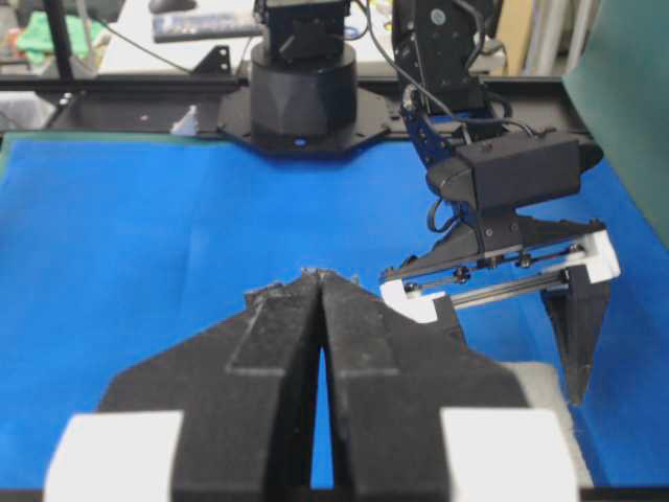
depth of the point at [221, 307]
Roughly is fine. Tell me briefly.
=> 0.55 meters.
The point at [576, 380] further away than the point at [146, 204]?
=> no
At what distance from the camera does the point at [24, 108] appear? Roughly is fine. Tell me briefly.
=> It's 0.94 meters away.
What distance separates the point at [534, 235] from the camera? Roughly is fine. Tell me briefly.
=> Its depth is about 0.39 meters.
